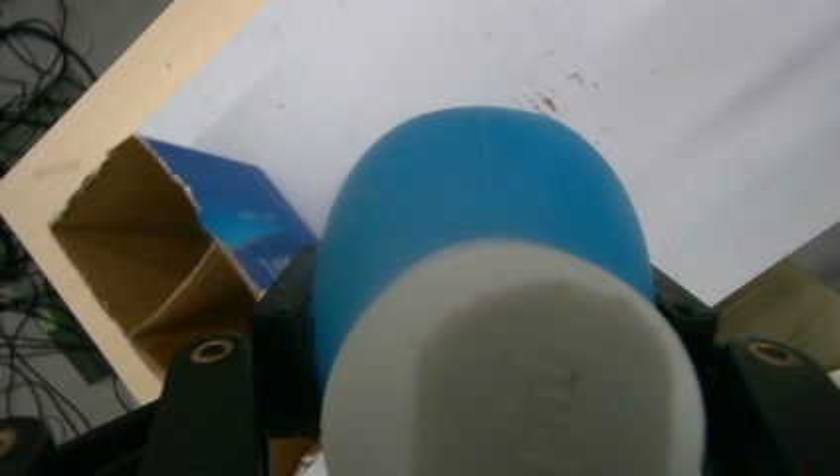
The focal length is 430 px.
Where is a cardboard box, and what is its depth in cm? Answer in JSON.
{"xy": [179, 231], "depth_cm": 42.8}
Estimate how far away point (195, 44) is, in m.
0.47
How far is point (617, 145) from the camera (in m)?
0.40
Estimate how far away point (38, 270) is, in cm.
123.6
